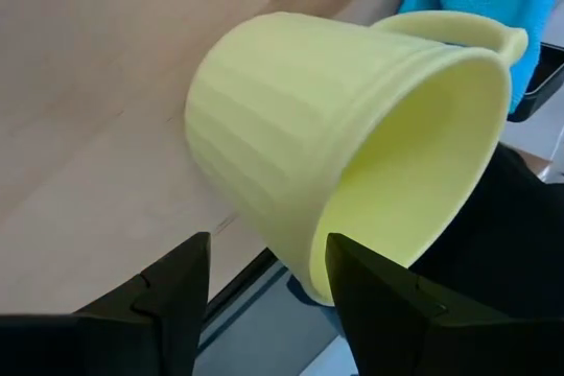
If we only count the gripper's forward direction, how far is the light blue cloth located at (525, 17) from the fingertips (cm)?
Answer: 10.9 cm.
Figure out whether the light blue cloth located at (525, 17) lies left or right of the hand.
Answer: Right.
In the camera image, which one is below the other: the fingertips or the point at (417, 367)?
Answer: The point at (417, 367).
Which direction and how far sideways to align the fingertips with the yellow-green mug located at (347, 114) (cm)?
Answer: 1.5 cm to the right.
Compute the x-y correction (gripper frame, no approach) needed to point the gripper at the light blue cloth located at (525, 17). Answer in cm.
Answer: 14.4 cm to the right, then 8.2 cm up.
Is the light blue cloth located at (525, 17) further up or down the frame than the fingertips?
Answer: Up.
